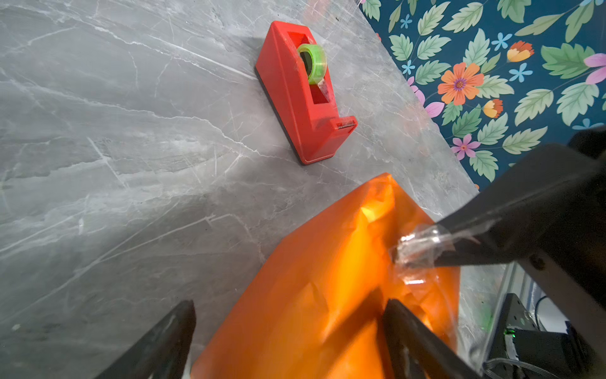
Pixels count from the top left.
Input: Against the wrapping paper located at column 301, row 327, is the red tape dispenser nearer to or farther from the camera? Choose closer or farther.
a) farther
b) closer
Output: a
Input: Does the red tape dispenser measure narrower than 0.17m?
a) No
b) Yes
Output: b
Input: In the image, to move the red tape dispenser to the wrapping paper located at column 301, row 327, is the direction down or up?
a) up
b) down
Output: b
